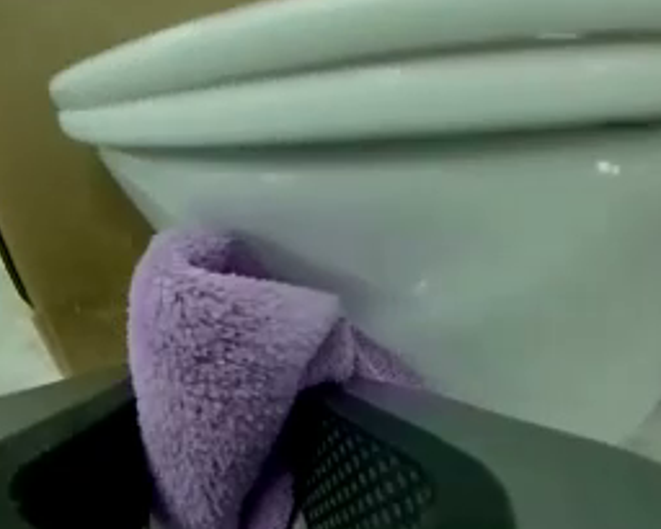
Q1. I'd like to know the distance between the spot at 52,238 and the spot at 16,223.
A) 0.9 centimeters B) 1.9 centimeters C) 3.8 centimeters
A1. C)

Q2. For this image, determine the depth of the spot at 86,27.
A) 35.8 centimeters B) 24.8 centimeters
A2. B)

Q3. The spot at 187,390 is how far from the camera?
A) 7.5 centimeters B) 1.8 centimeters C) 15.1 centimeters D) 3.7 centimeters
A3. A)

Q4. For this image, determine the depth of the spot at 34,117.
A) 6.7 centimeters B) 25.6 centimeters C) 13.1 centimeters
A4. B)

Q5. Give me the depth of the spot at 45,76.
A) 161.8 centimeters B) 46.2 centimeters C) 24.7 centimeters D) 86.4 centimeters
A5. C)

